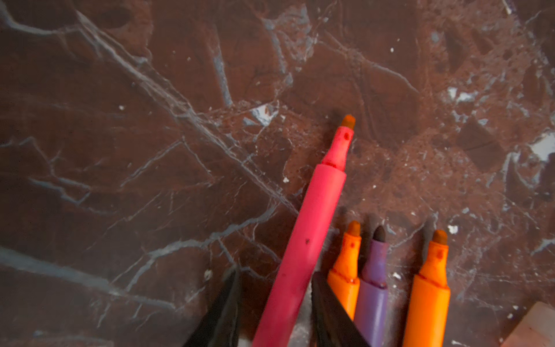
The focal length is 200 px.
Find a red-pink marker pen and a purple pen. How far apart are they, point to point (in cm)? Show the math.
Red-pink marker pen: at (324, 189), depth ≈ 8.7 cm
Purple pen: at (373, 293), depth ≈ 9.2 cm
Gap across the image ≈ 5.2 cm
Depth gap = 9.2 − 8.7 = 0.5 cm
Total distance = √(gap across the image² + depth gap²) = √(5.2² + 0.5²) = 5.2 cm
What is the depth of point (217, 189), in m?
0.096
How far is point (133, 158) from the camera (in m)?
0.091
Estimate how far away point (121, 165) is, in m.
0.091
